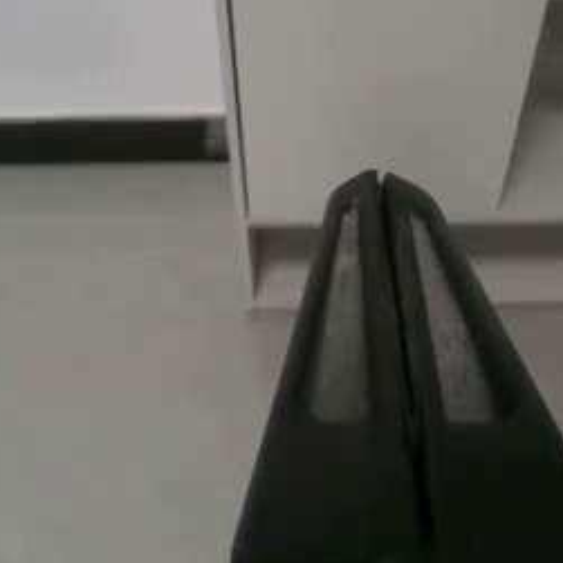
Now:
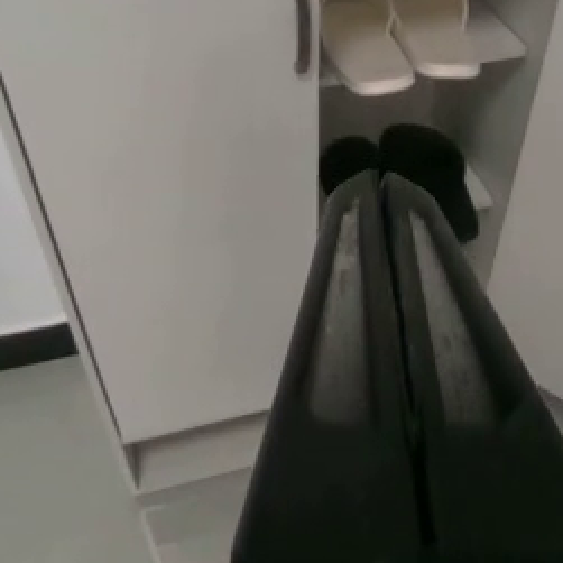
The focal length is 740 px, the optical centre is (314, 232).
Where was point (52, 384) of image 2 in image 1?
[183, 185]
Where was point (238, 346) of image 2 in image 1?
[424, 98]
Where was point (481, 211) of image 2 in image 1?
out of view
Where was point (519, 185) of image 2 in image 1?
out of view
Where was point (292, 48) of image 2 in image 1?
out of view
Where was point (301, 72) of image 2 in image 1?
out of view
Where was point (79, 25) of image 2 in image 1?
out of view
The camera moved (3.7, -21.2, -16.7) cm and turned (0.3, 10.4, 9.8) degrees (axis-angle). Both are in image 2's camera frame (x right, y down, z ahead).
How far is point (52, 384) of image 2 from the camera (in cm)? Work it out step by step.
Match in image 1: (183, 185)
Lens distortion: small
Corrected for the turn = (183, 185) rotated by (-0.3, -10.4, -9.8) degrees = (33, 223)
Disparity in y = 223 - 384 = -161 px
Pixels from centre = 223 - 232 = -9 px
Depth = (focal length * move down - pixels from centre * move ahead) / disparity = (740 * (-21.2) - (-9) * (-16.7)) / (-161) = (-15688 - 150.3) / (-161) = -15838.3 / (-161) = 98.4 cm
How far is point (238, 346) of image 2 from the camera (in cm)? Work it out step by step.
Match in image 1: (424, 98)
Lens distortion: small
Corrected for the turn = (424, 98) rotated by (-0.3, -10.4, -9.8) degrees = (266, 98)
Disparity in y = 98 - 346 = -248 px
Pixels from centre = 98 - 232 = -134 px
Depth = (focal length * move down - pixels from centre * move ahead) / disparity = (740 * (-21.2) - (-134) * (-16.7)) / (-248) = (-15688 - 2237.8) / (-248) = -17925.8 / (-248) = 72.3 cm
